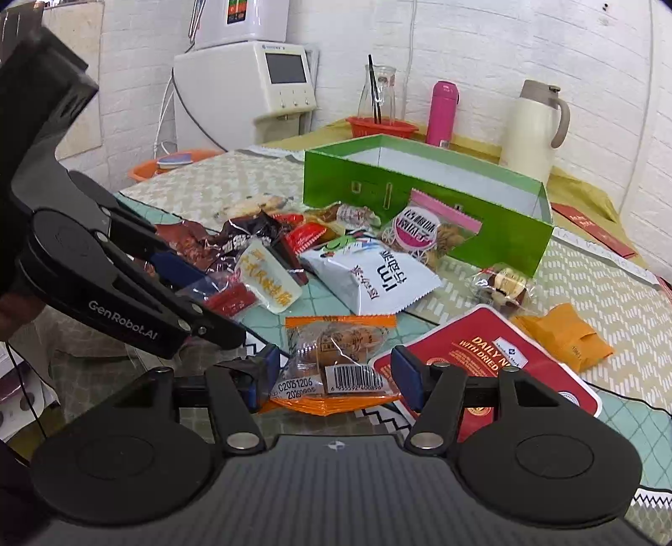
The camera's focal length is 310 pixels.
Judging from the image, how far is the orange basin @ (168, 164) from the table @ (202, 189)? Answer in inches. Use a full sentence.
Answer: The orange basin @ (168, 164) and the table @ (202, 189) are 17.8 inches apart.
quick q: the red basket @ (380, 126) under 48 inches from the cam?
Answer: yes
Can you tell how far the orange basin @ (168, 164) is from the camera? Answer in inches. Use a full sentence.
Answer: The camera sees the orange basin @ (168, 164) at a depth of 28.8 inches.
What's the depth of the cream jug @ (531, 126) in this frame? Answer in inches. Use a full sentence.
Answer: The cream jug @ (531, 126) appears at a camera distance of 21.2 inches.
